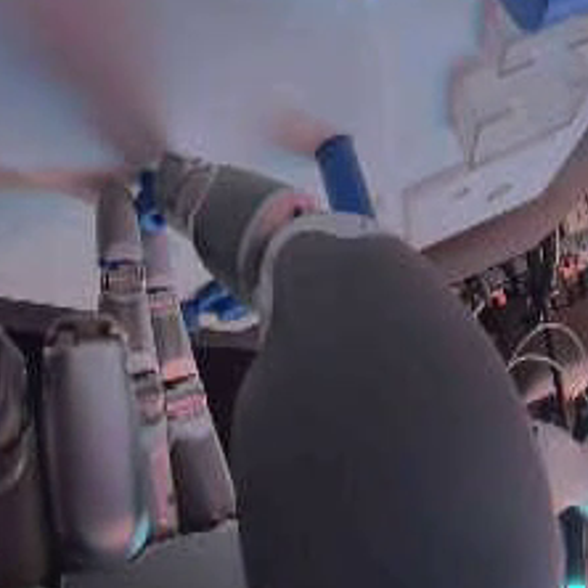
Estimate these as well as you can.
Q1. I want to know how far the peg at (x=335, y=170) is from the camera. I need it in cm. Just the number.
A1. 13.5

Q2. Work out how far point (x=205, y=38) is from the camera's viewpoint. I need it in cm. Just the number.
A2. 9.3

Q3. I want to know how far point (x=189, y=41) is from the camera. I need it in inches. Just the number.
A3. 3.6

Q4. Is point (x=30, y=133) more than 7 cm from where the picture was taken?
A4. yep

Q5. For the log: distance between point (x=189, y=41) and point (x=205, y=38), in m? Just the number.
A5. 0.005

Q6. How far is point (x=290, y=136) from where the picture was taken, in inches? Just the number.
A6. 5.8

